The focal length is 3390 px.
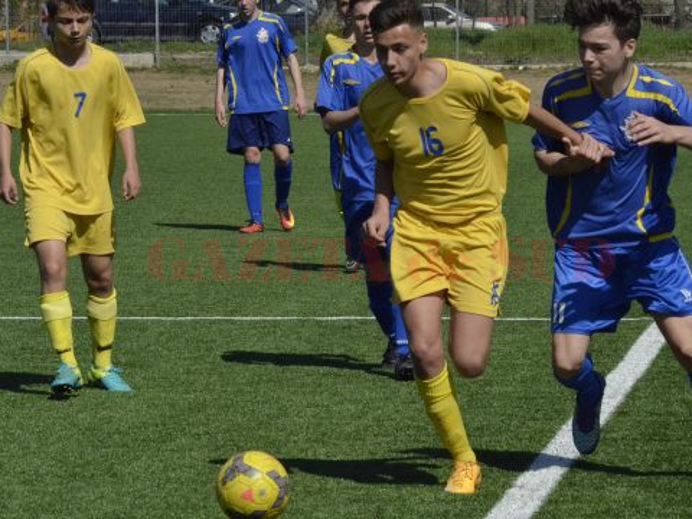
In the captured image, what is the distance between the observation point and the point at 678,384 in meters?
16.5

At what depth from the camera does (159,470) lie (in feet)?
44.6

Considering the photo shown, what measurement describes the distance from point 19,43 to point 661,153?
5970cm

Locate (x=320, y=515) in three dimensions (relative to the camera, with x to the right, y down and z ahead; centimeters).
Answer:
(-9, 92, 1222)

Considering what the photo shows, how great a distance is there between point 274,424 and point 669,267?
9.82 feet

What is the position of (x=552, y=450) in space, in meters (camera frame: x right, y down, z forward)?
(0.86, 0.79, 14.05)

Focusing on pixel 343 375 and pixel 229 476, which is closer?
pixel 229 476

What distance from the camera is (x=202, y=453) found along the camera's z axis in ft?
46.5

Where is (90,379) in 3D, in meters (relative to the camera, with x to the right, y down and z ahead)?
(-1.29, 0.61, 17.19)

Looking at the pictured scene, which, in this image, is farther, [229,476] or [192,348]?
[192,348]

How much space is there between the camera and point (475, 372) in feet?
42.6

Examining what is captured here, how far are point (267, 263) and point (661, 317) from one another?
13.4 meters

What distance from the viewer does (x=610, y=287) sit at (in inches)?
510

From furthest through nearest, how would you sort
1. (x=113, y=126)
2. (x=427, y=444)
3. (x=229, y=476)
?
(x=113, y=126) → (x=427, y=444) → (x=229, y=476)

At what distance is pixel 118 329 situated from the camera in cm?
2059

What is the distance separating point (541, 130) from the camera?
1267 cm

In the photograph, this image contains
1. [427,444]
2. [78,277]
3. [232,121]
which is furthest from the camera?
[232,121]

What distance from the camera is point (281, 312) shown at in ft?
71.6

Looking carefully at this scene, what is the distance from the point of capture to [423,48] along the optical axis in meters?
12.9

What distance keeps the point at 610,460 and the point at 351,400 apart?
2.88 m

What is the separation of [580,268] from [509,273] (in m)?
11.6

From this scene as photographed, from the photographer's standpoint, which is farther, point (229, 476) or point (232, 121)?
point (232, 121)

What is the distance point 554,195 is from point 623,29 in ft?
2.90
